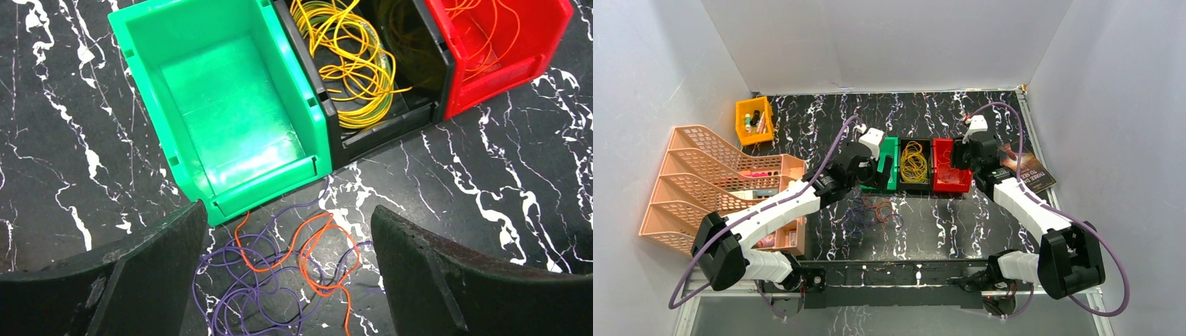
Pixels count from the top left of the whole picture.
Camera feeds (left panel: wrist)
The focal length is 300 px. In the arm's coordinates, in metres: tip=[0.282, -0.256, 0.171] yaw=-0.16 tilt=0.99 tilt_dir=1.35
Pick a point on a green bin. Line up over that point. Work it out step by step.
Green bin: pixel (223, 104)
Going straight down, the gripper lands at: (274, 206)
Error right in the picture: about -0.052 m
Error up in the picture: about 0.100 m
Picture right, in the arm's axes = (cos(yaw), sin(yaw)) = (cos(-0.16), sin(-0.16)) = (0.987, -0.159)
Picture up, in the arm's axes = (-sin(yaw), cos(yaw)) = (0.159, 0.987)
Move = error right * picture right + error up * picture up = -0.052 * (0.987, -0.159) + 0.100 * (0.159, 0.987) = (-0.035, 0.107) m
Goal = tip + move = (0.282, -0.256) + (-0.035, 0.107) = (0.247, -0.149) m
Distance to move = sqrt((-0.035)^2 + 0.107^2) = 0.113 m
Lined up before the move (within 0.02 m)? 0.113 >= 0.02, so no
